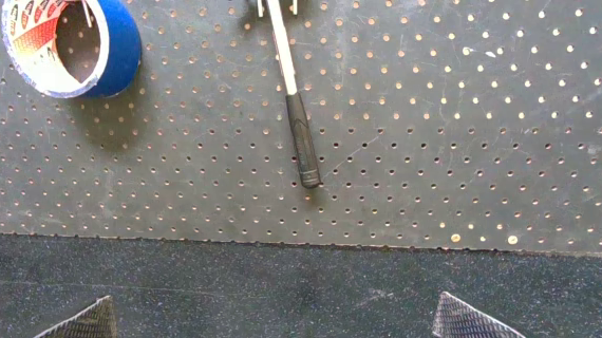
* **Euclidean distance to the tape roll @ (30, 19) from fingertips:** 32.3 cm.
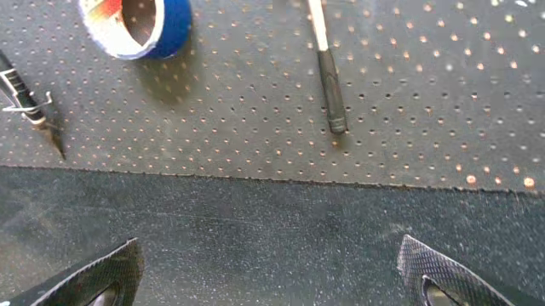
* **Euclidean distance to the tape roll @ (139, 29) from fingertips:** 30.4 cm.
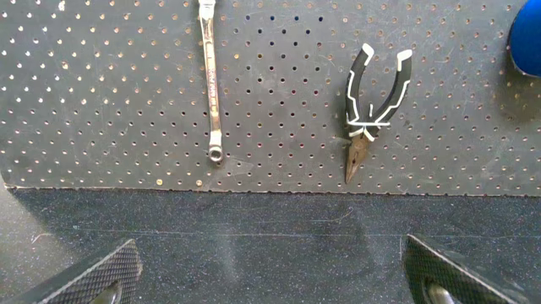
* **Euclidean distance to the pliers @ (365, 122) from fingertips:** 24.2 cm.
